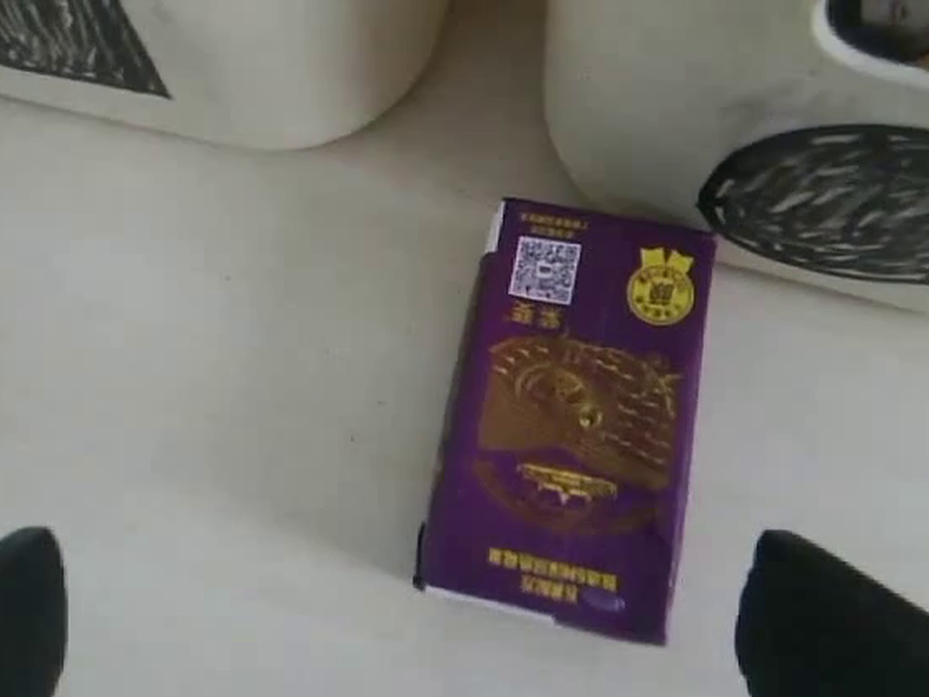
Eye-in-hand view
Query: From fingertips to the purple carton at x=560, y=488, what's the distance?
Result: ~56 mm
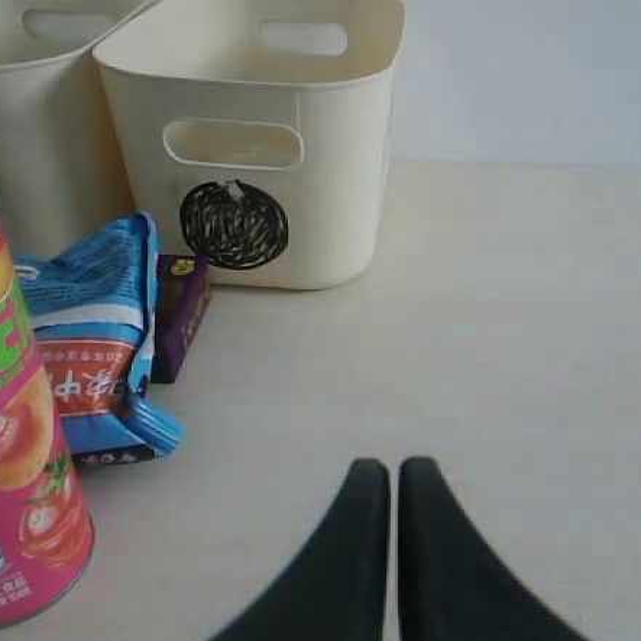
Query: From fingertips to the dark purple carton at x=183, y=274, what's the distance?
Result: ~343 mm
